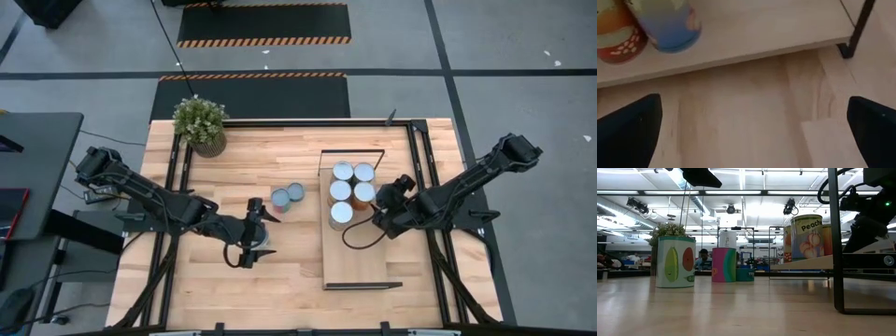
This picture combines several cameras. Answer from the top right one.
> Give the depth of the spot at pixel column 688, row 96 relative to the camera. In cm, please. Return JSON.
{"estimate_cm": 33.5}
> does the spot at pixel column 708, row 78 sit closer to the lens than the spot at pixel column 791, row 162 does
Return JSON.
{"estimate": false}
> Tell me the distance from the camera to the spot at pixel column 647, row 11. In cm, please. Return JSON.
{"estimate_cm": 25.6}
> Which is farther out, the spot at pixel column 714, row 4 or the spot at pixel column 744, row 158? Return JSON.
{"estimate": "spot at pixel column 714, row 4"}
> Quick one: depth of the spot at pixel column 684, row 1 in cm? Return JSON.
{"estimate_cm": 27.4}
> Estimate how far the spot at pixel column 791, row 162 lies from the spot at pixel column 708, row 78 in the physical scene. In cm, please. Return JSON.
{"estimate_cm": 14.4}
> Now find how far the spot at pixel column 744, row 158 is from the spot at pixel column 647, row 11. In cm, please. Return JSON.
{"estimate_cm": 18.2}
